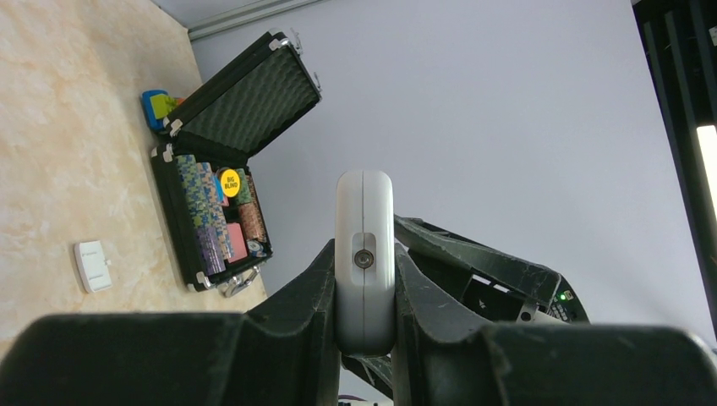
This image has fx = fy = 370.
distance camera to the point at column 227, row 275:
0.540 m
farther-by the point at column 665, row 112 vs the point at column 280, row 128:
1.369 m
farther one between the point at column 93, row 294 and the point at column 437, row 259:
the point at column 93, row 294
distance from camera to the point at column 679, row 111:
2.070 m
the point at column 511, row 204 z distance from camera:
0.809 m
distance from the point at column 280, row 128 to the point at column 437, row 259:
0.601 m
